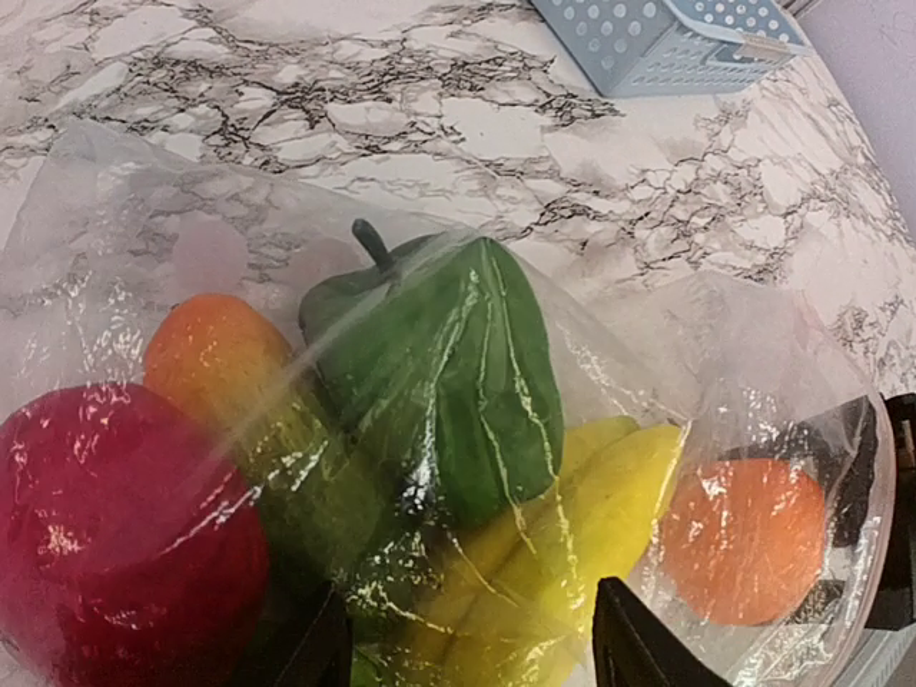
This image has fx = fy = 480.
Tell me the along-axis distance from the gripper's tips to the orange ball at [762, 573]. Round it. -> 0.04 metres
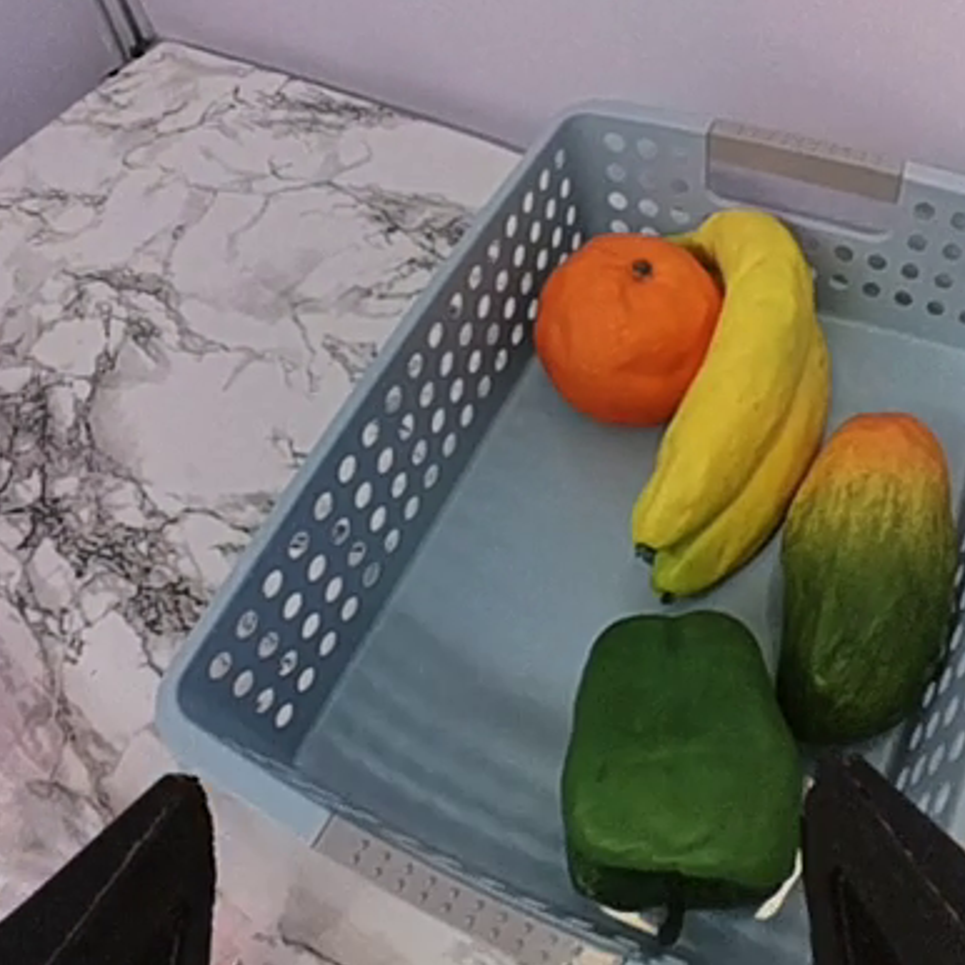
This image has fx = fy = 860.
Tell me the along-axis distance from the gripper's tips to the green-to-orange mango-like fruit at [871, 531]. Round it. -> 0.14 metres
